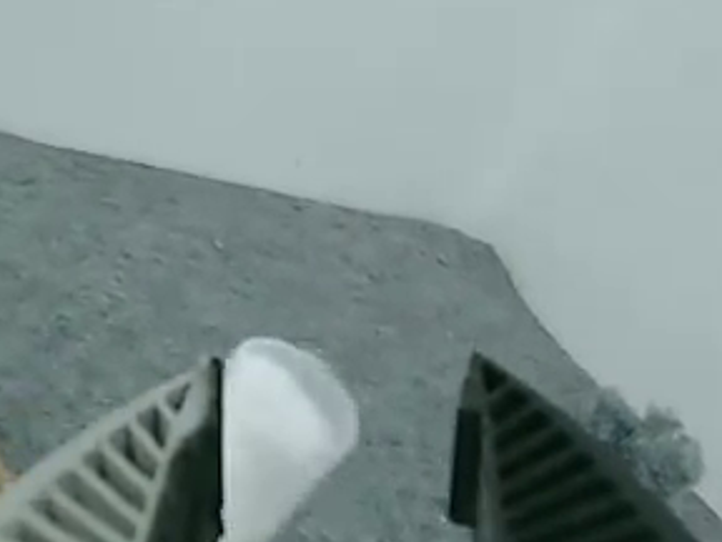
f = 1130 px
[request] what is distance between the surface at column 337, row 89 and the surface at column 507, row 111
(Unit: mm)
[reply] 175 millimeters
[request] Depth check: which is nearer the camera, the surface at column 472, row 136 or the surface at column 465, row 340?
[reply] The surface at column 465, row 340
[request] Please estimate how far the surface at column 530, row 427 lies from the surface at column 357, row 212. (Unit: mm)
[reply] 693 millimeters
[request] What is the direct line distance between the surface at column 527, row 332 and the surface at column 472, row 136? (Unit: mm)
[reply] 150 millimeters
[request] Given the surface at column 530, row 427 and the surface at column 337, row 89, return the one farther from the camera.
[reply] The surface at column 337, row 89
